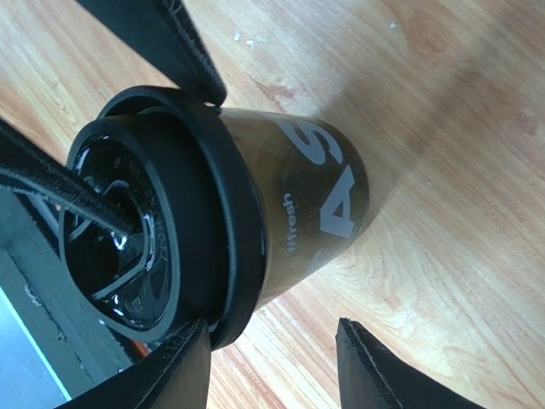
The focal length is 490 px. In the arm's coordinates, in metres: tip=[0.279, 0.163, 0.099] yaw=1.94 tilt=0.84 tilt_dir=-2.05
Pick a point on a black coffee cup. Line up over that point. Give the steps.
Black coffee cup: at (237, 184)
Where the gripper would land: (395, 265)
Error right in the picture ≈ -0.005 m
Error up in the picture ≈ 0.044 m
Picture right, in the arm's axes = (cos(yaw), sin(yaw)) = (cos(1.94), sin(1.94)) = (-0.361, 0.933)
Picture up, in the arm's axes = (-sin(yaw), cos(yaw)) = (-0.933, -0.361)
Move = error right × picture right + error up × picture up = -0.005 × (-0.361, 0.933) + 0.044 × (-0.933, -0.361) = (-0.039, -0.021) m
Goal = tip + move = (0.279, 0.163) + (-0.039, -0.021) = (0.240, 0.142) m
Distance to move = √((-0.039)² + (-0.021)²) = 0.044 m
Lined up before the move (within 0.02 m)? 0.044 ≥ 0.02, so no
